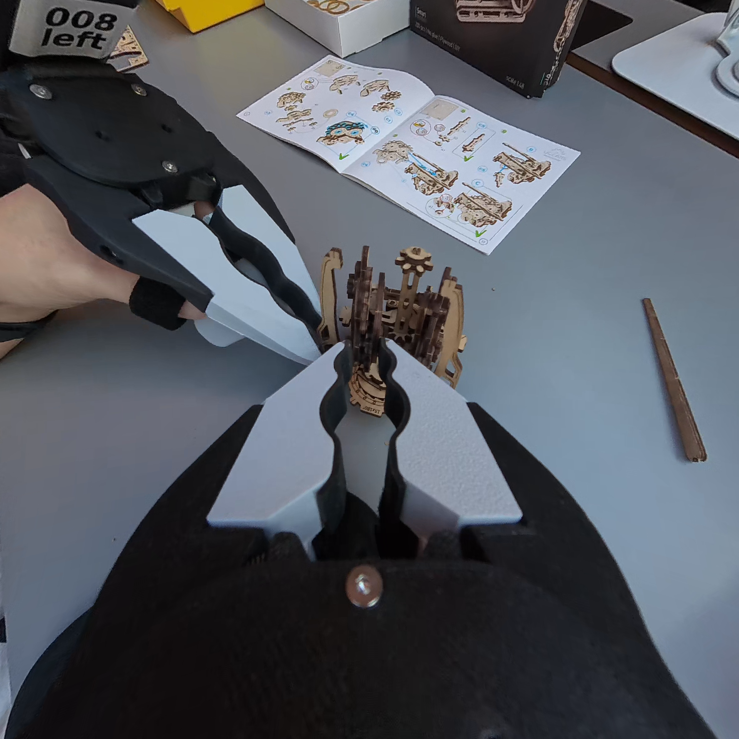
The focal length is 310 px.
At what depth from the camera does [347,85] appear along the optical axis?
32.5 centimetres

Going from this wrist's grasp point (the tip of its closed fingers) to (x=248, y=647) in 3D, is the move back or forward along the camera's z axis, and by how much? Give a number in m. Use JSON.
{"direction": "back", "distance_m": 0.109}

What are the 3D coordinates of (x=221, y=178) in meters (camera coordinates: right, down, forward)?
(-0.076, -0.098, 0.159)

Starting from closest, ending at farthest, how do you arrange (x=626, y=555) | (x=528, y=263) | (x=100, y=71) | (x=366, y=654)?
1. (x=366, y=654)
2. (x=100, y=71)
3. (x=626, y=555)
4. (x=528, y=263)

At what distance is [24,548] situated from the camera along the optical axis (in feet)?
0.571

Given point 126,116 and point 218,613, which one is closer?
point 218,613

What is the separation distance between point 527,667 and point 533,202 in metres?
0.291

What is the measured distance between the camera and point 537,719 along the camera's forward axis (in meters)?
0.038

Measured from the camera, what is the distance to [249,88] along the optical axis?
1.125 ft

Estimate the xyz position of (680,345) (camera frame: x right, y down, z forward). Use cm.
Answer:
(19.4, -1.5, 19.4)

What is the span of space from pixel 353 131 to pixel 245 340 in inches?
8.90

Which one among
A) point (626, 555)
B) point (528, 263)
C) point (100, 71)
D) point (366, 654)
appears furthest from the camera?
point (528, 263)

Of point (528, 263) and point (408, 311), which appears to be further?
point (528, 263)

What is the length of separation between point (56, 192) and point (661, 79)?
473 mm

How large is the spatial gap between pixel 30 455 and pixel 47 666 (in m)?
0.119

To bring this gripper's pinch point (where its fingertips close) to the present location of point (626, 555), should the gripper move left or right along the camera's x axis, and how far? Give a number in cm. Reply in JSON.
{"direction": "right", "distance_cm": 12.9}

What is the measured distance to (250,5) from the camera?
409 millimetres

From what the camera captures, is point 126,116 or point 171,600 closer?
point 171,600

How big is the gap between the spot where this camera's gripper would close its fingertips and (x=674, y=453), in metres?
0.180

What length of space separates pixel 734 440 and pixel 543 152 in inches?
9.94

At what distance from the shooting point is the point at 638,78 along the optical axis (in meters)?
0.294

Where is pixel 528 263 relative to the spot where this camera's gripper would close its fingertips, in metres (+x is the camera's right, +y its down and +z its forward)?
(0.117, -0.064, 0.073)

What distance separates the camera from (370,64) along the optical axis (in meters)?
0.345

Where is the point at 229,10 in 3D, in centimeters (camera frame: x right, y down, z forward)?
(-18.2, -46.5, 40.1)

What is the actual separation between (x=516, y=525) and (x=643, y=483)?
15.8cm

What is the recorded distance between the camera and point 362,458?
18.1 centimetres

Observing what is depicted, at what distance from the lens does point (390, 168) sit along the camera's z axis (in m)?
0.271
